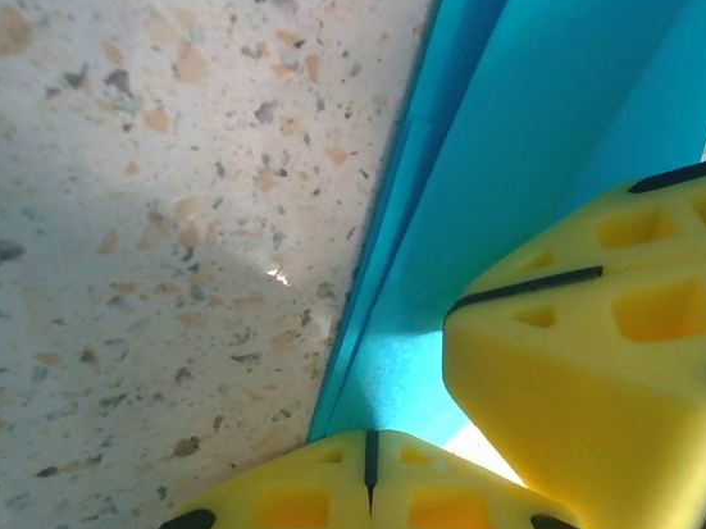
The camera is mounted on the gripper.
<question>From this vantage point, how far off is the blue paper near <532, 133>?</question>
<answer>Depth: 8.5 centimeters.</answer>
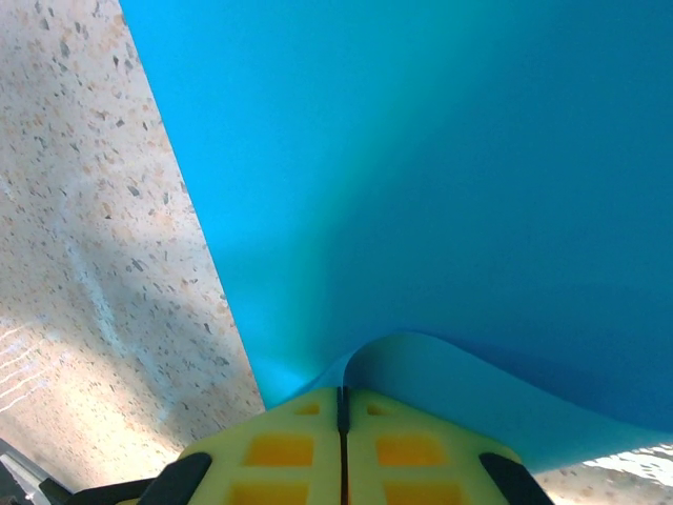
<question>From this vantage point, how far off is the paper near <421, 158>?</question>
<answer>Depth: 6.2 centimeters.</answer>
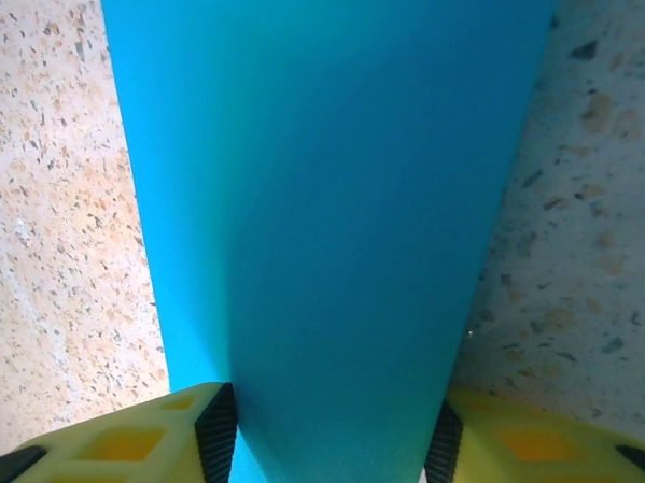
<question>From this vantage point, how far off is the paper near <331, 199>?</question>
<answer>Depth: 7.4 centimeters.</answer>
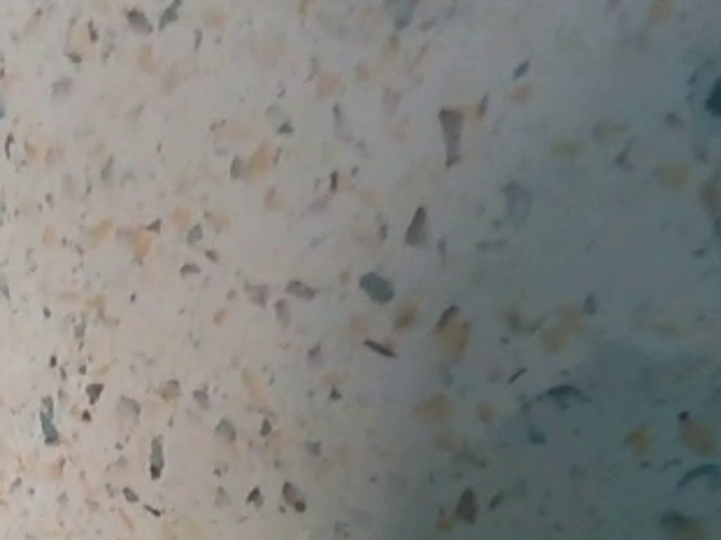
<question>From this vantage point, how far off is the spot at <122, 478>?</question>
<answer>Depth: 10.4 centimeters.</answer>
